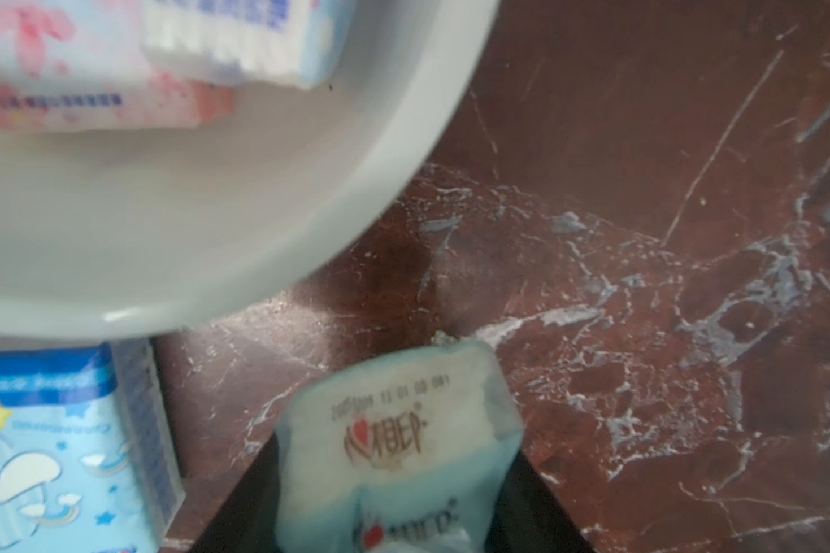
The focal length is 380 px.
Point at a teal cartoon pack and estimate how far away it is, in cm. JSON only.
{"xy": [41, 432], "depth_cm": 9.9}
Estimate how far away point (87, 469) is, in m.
0.103
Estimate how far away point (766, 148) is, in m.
0.119
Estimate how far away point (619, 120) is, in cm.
11.3
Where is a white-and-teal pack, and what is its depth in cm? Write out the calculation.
Location: (399, 440)
Opposite edges: (279, 453), (516, 453)
Apparent size = 516 - 279 = 237 px
Physical size ≈ 4.7 cm
Depth = focal length * physical size / apparent size = 380 * 4.7 / 237 = 7.5 cm
